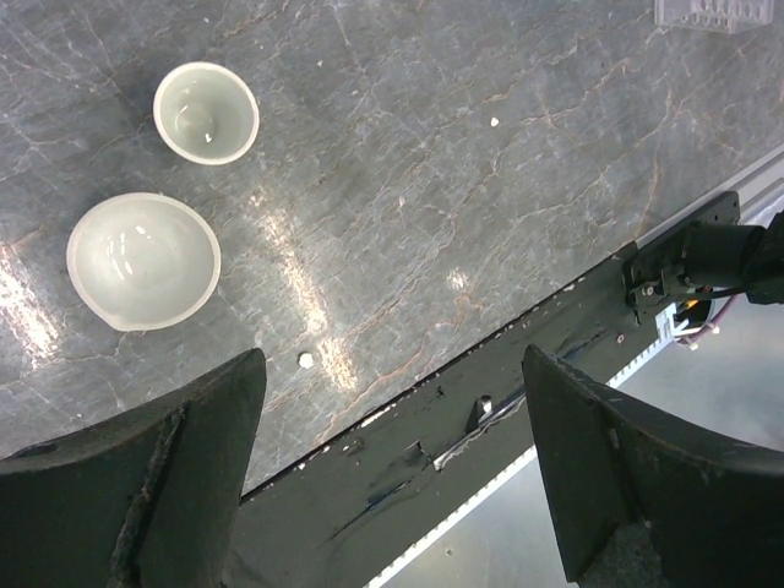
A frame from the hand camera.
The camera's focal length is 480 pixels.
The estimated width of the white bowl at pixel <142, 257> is 65 millimeters.
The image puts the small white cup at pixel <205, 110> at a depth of 249 millimeters.
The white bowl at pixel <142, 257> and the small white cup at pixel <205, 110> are 84 millimeters apart.
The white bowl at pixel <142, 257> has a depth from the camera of 229 millimeters.
